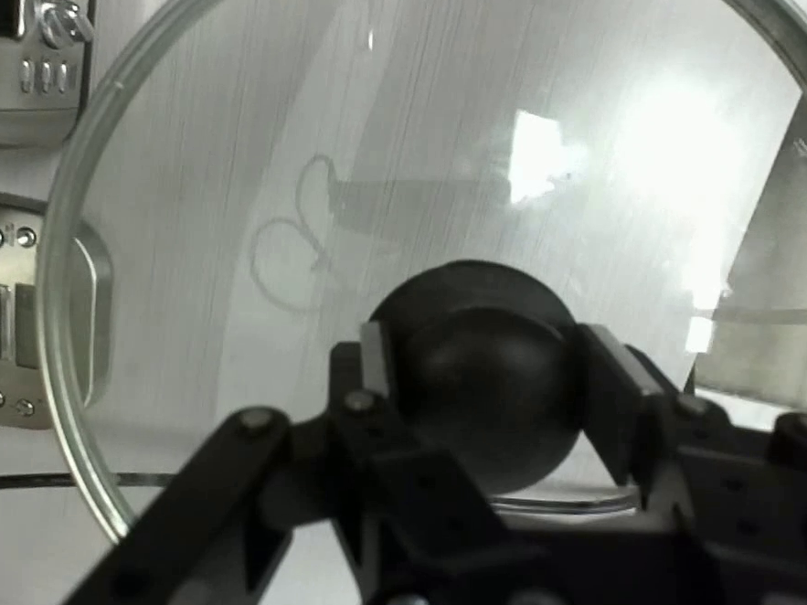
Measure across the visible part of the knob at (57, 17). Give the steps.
Real span: about 2.4 cm
Endpoints: (39, 22), (82, 12)
Apparent span = sqrt((82 - 39)^2 + (22 - 12)^2) = 44 px
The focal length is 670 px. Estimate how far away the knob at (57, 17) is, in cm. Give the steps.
Distance from the camera = focal length * real span / apparent span = 670 * 2.4 / 44 = 36.5 cm
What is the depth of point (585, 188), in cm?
41.5
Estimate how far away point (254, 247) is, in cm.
46.1
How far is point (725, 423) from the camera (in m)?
0.122
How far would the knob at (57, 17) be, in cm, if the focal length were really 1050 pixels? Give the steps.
Distance from the camera = focal length * real span / apparent span = 1050 * 2.4 / 44 = 57.3 cm
